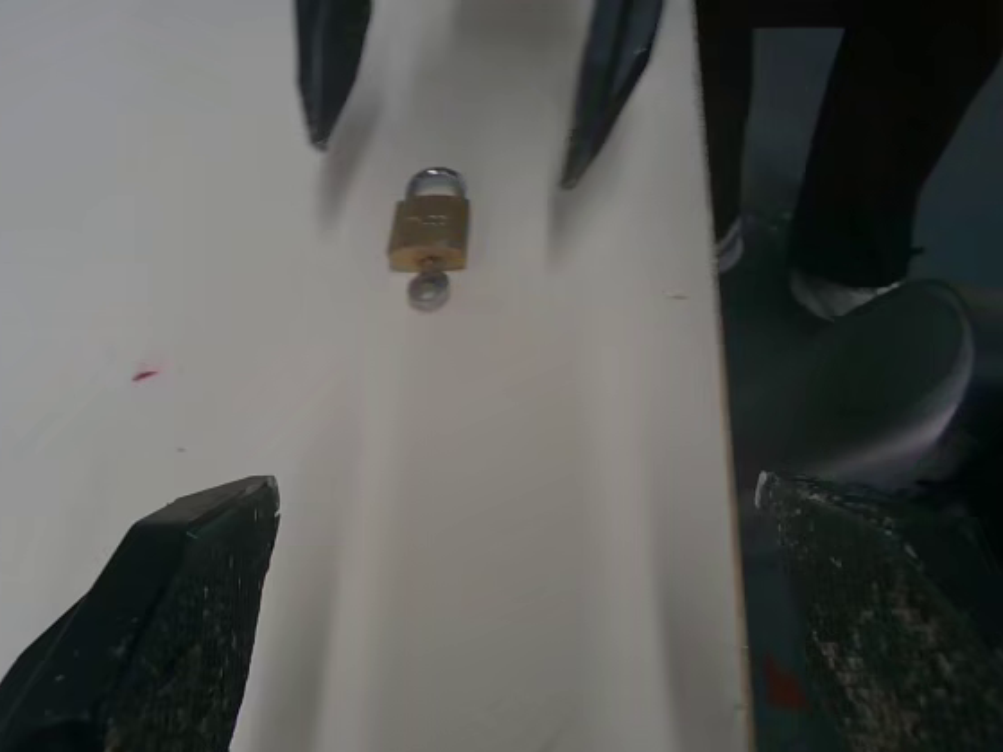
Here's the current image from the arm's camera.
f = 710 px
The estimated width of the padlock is 2.2 cm.
